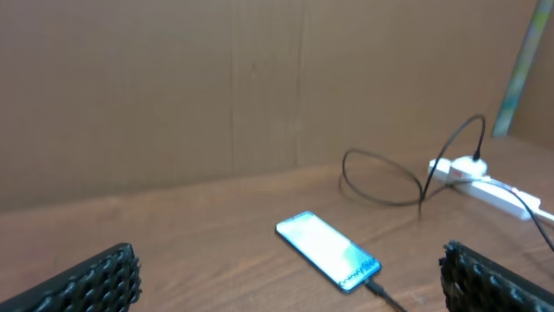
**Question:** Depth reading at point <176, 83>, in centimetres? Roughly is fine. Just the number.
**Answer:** 55

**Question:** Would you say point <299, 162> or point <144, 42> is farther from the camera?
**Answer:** point <299, 162>

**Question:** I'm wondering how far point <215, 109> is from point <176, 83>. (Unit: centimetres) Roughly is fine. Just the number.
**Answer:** 9

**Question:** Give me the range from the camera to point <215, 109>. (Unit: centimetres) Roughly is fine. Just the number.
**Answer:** 59

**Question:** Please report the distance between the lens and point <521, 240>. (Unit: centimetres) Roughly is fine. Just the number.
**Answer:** 47

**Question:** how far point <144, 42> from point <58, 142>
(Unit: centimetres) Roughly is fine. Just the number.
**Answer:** 23

